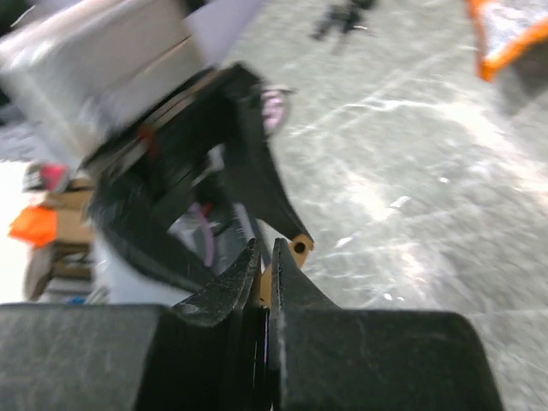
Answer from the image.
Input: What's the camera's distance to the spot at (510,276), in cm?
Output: 30.5 cm
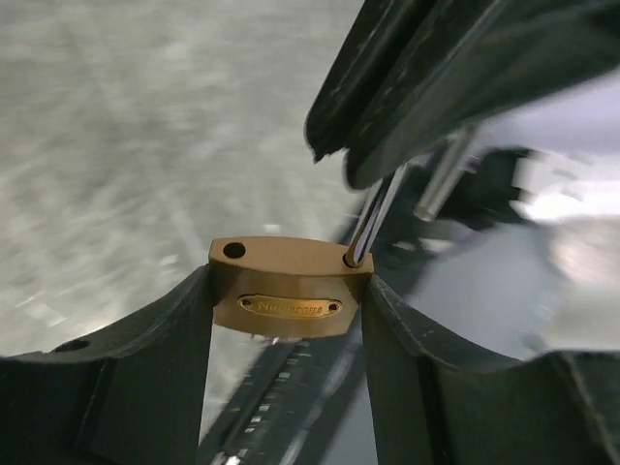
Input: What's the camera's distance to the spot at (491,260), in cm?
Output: 64.7 cm
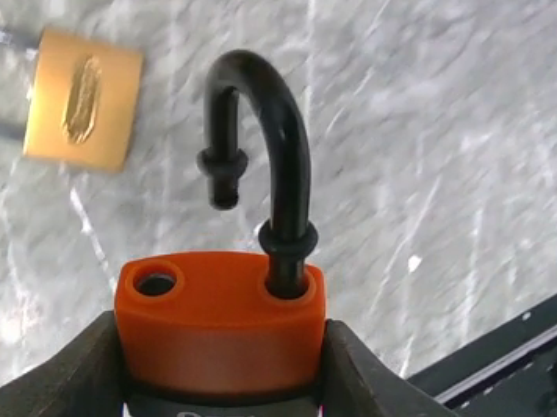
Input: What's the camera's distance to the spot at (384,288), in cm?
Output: 37.6 cm
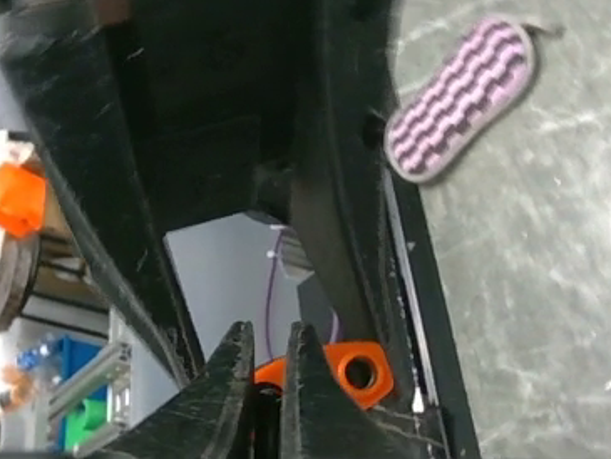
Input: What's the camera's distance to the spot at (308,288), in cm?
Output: 66.0 cm
